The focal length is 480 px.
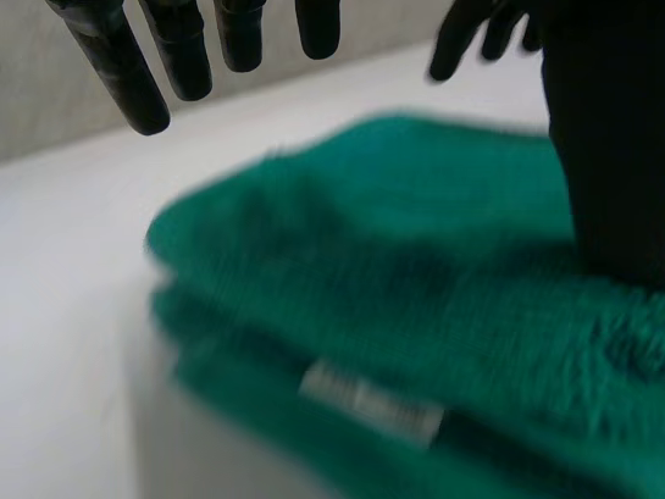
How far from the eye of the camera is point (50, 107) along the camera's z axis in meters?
0.570

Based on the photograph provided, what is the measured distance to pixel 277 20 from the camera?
0.647 metres

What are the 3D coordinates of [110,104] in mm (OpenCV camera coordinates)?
(-280, -183, 597)

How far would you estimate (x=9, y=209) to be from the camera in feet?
1.498

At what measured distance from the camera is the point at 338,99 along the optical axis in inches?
23.59

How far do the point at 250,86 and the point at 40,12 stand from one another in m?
0.256

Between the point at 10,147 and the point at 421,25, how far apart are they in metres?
0.601

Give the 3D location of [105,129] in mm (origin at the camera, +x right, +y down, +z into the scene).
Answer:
(-289, -153, 606)

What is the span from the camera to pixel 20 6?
1.708 feet

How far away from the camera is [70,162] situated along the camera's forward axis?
54.1cm

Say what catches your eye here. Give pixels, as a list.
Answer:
- towel (432, 283)
- white label (372, 403)

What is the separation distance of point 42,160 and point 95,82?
0.377ft

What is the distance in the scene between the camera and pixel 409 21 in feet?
2.403

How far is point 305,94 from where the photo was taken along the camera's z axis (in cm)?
64.5

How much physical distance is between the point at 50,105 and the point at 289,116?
0.288m
